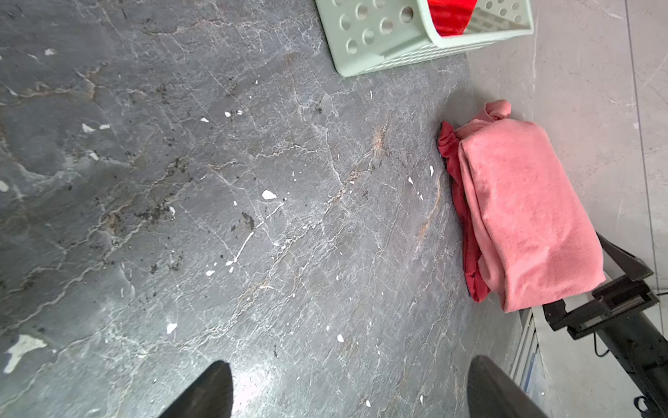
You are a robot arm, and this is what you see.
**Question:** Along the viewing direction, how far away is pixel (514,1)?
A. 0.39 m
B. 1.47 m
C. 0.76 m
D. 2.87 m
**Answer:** A.

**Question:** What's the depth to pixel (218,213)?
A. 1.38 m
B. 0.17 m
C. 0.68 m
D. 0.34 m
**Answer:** B.

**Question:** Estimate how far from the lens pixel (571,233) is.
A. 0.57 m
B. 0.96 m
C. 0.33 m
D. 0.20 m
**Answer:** C.

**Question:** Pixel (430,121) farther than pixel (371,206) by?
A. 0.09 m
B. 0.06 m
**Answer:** A.

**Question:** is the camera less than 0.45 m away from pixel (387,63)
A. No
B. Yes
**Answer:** B.

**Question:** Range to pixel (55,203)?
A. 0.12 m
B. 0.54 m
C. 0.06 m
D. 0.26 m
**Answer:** A.

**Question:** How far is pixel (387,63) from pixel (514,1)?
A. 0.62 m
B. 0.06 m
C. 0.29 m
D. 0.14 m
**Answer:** C.

